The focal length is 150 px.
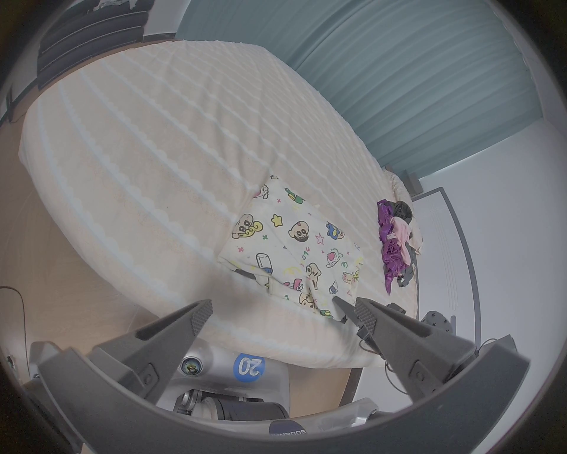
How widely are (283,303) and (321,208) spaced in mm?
260

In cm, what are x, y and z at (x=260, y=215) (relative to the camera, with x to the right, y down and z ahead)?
(-3.5, -1.9, 24.0)

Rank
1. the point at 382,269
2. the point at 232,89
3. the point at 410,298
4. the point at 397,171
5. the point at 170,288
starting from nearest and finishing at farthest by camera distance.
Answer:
the point at 170,288
the point at 232,89
the point at 382,269
the point at 410,298
the point at 397,171

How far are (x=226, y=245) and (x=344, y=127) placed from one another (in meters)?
1.101

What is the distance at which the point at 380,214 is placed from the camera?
69.6cm

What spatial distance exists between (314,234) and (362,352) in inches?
15.94

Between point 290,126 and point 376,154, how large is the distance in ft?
4.538

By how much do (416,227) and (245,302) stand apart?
4.251 ft

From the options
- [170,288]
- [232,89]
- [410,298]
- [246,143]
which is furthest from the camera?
[410,298]

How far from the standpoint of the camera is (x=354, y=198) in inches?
22.46

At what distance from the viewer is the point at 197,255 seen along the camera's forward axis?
201 mm

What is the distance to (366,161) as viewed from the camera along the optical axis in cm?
89.1

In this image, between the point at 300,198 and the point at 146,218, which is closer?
the point at 146,218

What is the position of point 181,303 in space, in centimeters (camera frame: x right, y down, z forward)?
(-13.6, 10.2, 17.0)

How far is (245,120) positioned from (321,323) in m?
0.522

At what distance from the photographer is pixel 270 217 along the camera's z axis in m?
0.249

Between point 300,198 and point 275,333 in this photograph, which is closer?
point 275,333

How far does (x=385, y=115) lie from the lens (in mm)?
1038

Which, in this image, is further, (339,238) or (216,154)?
(339,238)

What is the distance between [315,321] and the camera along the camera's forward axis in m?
0.285

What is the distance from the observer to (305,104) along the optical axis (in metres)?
0.628

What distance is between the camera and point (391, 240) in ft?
1.921

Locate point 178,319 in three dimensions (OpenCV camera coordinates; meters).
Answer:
(-0.052, 0.046, 0.061)
